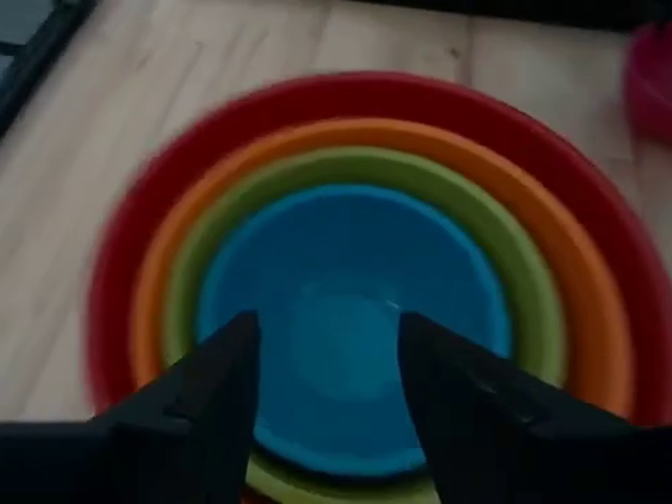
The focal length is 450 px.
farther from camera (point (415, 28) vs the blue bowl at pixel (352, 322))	point (415, 28)
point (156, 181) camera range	230 mm
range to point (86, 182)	353 mm
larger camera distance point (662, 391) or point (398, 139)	point (398, 139)
